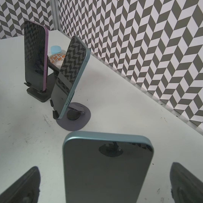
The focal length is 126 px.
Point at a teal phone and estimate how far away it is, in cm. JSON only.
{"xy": [107, 168], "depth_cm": 10.1}
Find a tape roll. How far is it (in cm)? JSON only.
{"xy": [56, 57], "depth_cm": 47.0}
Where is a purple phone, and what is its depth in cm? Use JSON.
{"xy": [35, 60], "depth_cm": 29.9}
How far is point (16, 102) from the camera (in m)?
0.34
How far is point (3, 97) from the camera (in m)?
0.35
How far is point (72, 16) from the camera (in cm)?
57.9
